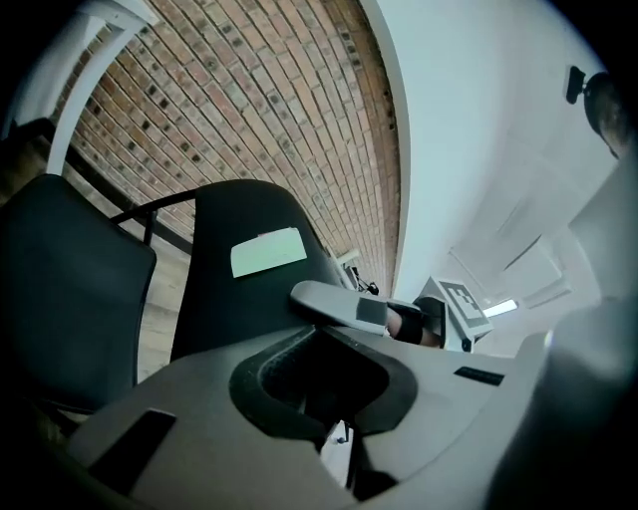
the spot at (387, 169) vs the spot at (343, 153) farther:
the spot at (387, 169)
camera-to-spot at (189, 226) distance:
65.7 centimetres
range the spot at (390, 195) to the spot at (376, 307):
114.5 centimetres
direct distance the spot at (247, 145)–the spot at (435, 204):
139.9 centimetres
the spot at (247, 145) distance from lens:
52.0 centimetres
